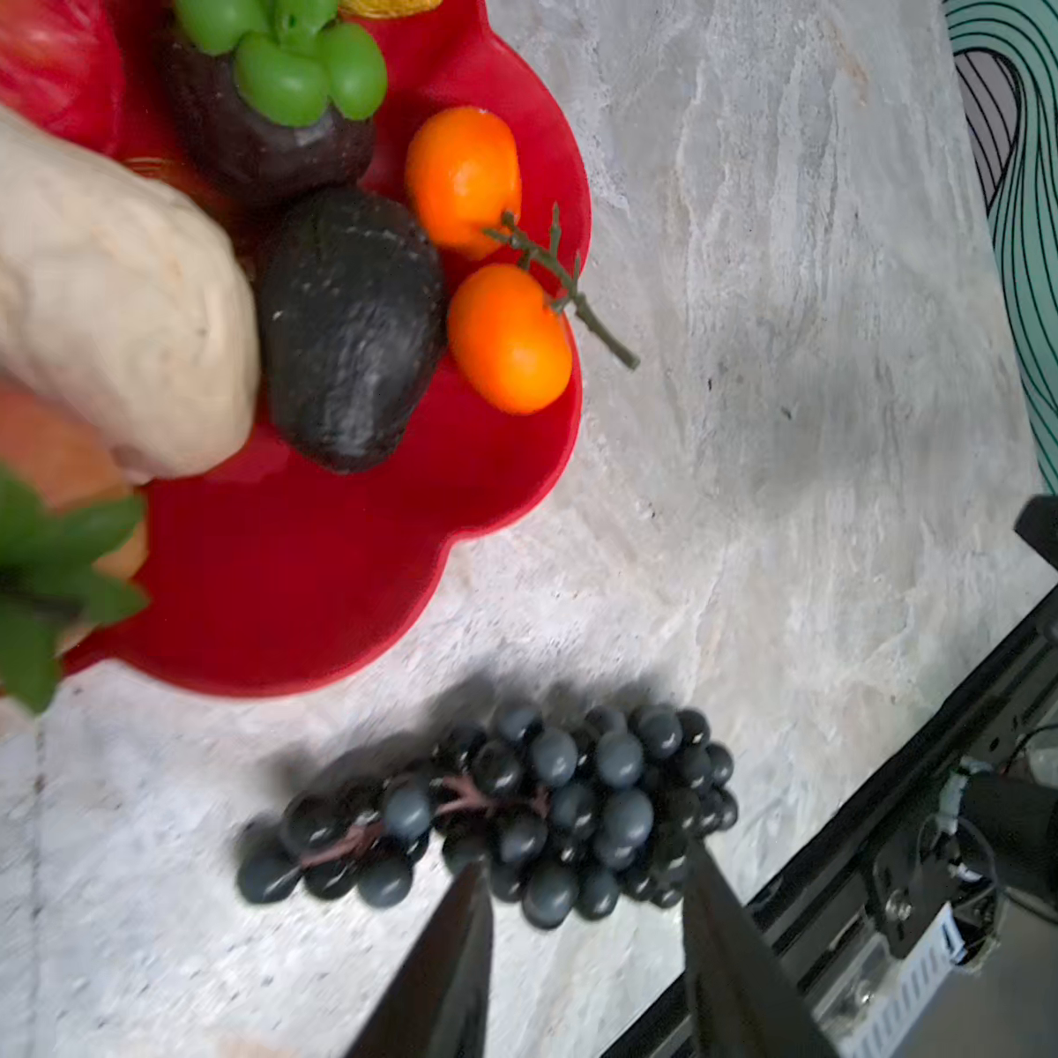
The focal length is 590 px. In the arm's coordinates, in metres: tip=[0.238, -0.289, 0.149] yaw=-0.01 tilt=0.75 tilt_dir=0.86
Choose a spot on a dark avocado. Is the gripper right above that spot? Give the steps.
Dark avocado: at (348, 329)
Spot straight below the gripper: (376, 726)
Error right in the picture ≈ -0.023 m
Error up in the picture ≈ 0.114 m
Picture right, in the arm's axes = (cos(yaw), sin(yaw)) = (cos(-0.01), sin(-0.01)) = (1.000, -0.010)
Picture up, in the arm's axes = (-sin(yaw), cos(yaw)) = (0.010, 1.000)
Move = error right × picture right + error up × picture up = -0.023 × (1.000, -0.010) + 0.114 × (0.010, 1.000) = (-0.022, 0.114) m
Target = tip + move = (0.238, -0.289) + (-0.022, 0.114) = (0.216, -0.175) m
Length of the move = √((-0.022)² + 0.114²) = 0.116 m
Lined up (within 0.02 m)? 0.116 ≥ 0.02, so no
